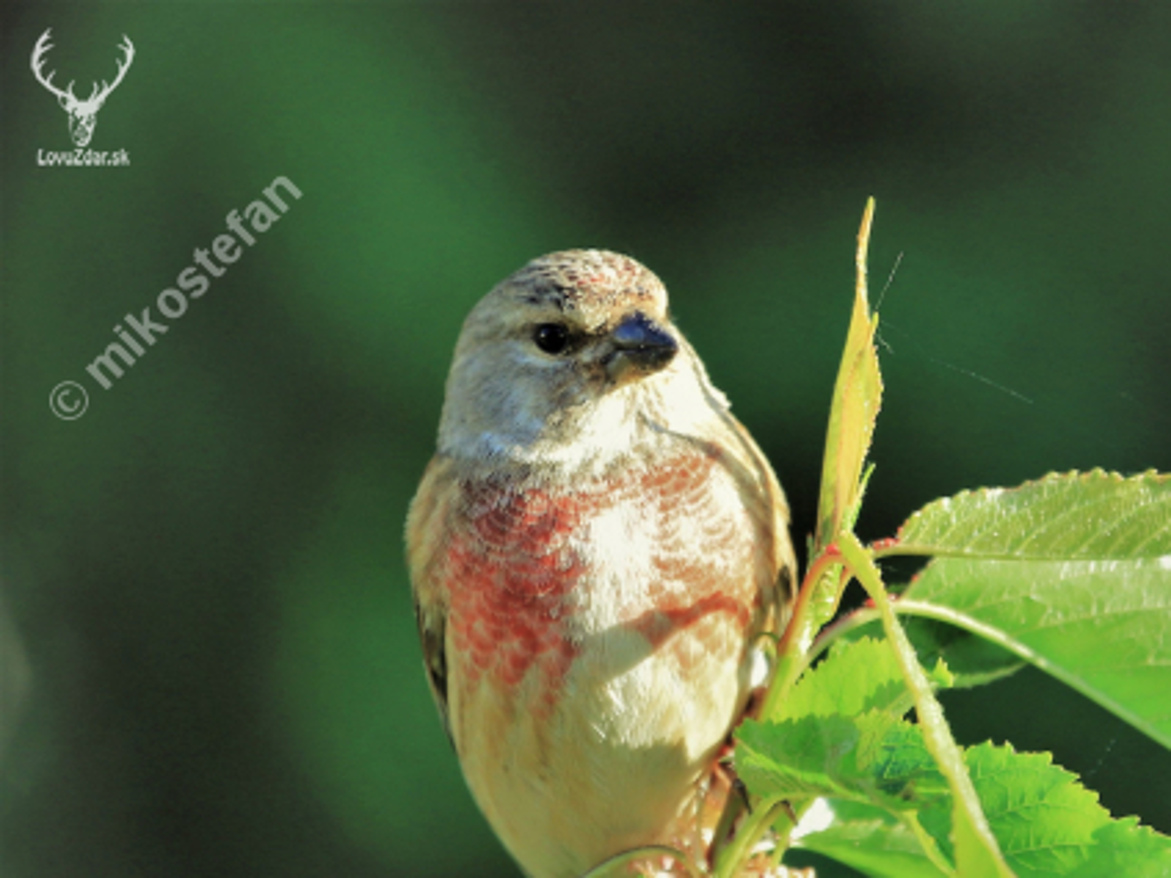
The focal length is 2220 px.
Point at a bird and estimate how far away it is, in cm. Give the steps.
Location: (595, 564)
Endpoints: (584, 249), (595, 868)
Size in pixels = √((595 − 584)² + (868 − 249)²) = 619 px
True size ≈ 9.5 cm
Depth = focal length × true size / size in pixels = 2220 × 9.5 / 619 = 34.1 cm
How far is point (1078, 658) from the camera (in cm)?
24.8
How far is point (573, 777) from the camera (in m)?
0.342
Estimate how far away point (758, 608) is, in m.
0.335
